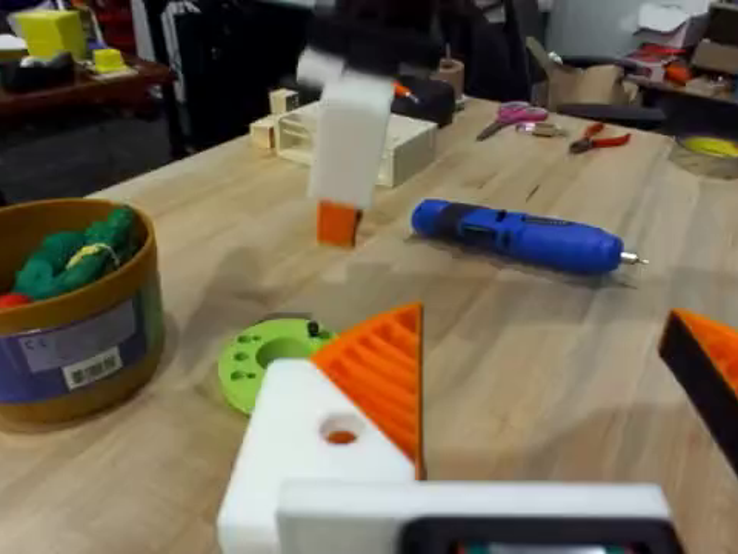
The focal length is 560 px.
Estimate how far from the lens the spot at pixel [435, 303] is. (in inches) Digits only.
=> 19.0
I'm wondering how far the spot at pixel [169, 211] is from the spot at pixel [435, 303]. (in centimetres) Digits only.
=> 32.2
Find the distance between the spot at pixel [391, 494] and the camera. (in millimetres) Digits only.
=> 104
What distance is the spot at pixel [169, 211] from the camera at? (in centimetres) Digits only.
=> 62.5
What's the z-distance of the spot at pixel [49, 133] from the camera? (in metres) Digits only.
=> 3.327
